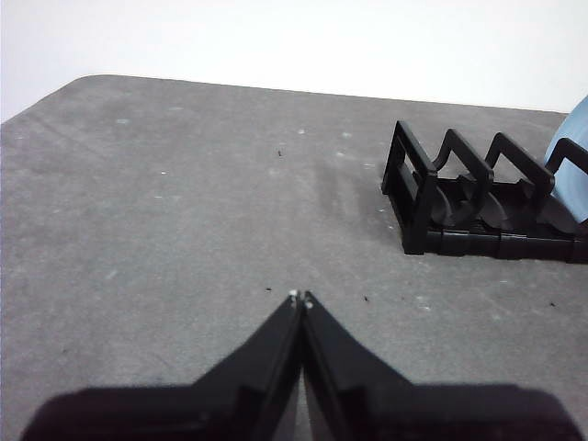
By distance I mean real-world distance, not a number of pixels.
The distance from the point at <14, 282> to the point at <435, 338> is 0.293 metres.
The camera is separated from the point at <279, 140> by 0.555 metres.
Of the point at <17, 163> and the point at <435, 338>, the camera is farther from the point at <17, 163>.
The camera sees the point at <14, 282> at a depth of 0.290 metres.
